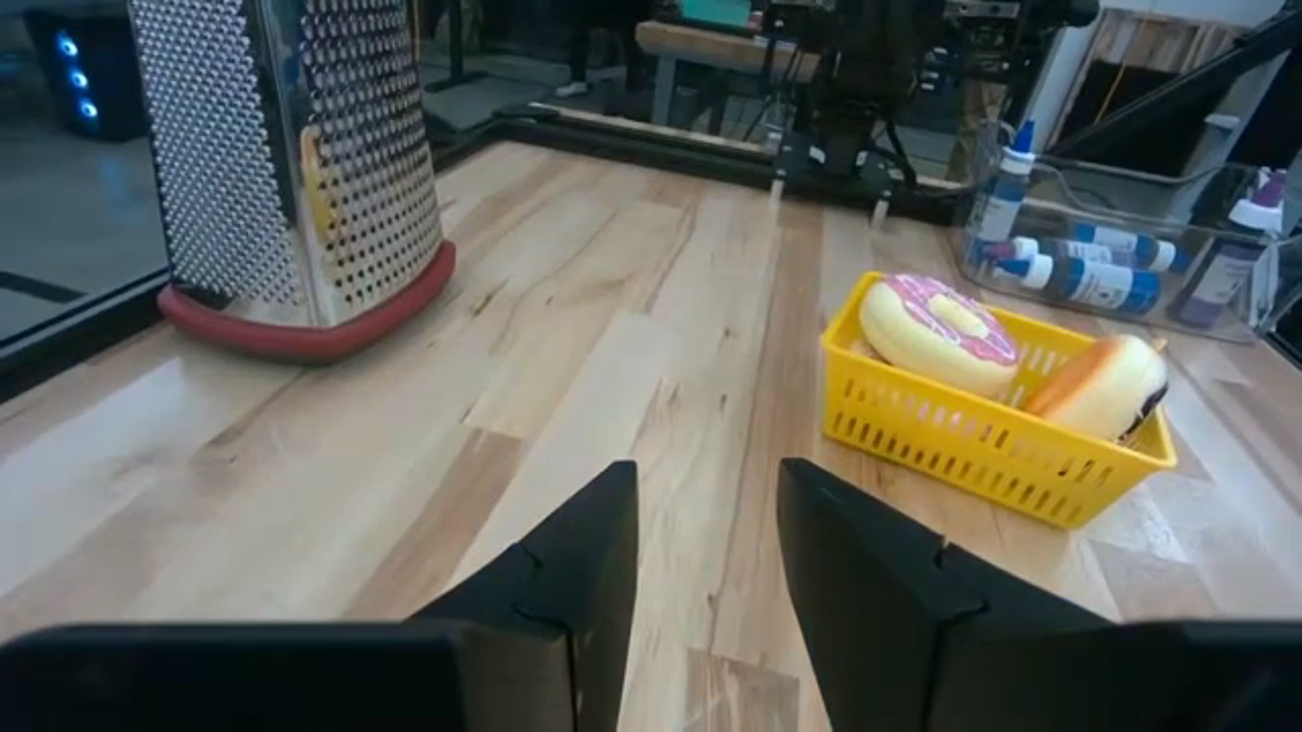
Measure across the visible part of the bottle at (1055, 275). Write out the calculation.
Physical size ≈ 12.7 cm
Edges: (995, 263), (1159, 297)
Size in pixels = √((1159 - 995)² + (297 - 263)²) = 167 px
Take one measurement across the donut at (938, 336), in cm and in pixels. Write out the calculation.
Physical size ≈ 7.9 cm
Edges: (863, 303), (1016, 360)
Size in pixels = √((1016 - 863)² + (360 - 303)²) = 163 px
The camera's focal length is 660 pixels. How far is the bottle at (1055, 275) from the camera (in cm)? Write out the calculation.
Distance = focal length · physical size / size in pixels = 660 · 12.7 / 167 = 50.2 cm
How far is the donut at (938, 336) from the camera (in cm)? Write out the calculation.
Distance = focal length · physical size / size in pixels = 660 · 7.9 / 163 = 32.0 cm
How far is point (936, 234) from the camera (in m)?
0.656
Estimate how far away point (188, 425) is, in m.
0.295
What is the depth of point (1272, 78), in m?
0.568
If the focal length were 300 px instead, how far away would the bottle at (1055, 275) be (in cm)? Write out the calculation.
Distance = focal length · physical size / size in pixels = 300 · 12.7 / 167 = 22.8 cm
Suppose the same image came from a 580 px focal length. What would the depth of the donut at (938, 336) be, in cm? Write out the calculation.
Distance = focal length · physical size / size in pixels = 580 · 7.9 / 163 = 28.1 cm
